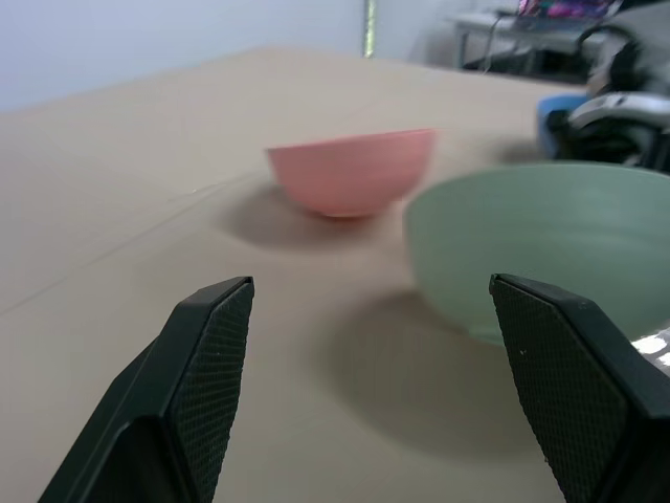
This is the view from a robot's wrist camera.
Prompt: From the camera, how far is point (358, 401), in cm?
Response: Approximately 18.4 cm.

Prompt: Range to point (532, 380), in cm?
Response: Approximately 8.1 cm.

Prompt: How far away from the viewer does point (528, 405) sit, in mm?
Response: Approximately 83 mm.

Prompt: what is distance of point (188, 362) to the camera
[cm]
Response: Approximately 6.4 cm.

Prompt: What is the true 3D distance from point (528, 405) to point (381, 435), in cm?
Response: Approximately 10.0 cm.

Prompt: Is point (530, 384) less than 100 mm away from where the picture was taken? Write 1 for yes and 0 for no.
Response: 1

